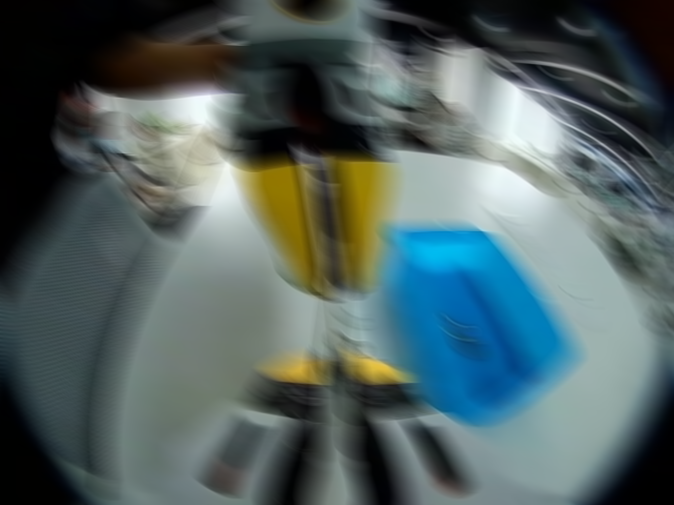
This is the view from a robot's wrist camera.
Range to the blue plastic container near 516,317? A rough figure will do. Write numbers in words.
sixteen centimetres
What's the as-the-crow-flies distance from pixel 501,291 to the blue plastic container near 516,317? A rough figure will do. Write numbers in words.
three centimetres
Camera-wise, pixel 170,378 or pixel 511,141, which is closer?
pixel 170,378
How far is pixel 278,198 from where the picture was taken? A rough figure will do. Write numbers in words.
seven centimetres
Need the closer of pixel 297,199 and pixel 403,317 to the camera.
pixel 297,199
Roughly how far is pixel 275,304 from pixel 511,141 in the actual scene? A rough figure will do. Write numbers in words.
five hundred thirty-three centimetres
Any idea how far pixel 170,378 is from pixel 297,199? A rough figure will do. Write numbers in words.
eighteen centimetres
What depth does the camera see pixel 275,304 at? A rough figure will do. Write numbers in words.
nineteen centimetres
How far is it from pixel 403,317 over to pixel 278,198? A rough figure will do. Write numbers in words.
fifteen centimetres
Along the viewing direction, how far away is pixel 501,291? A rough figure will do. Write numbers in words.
eighteen centimetres
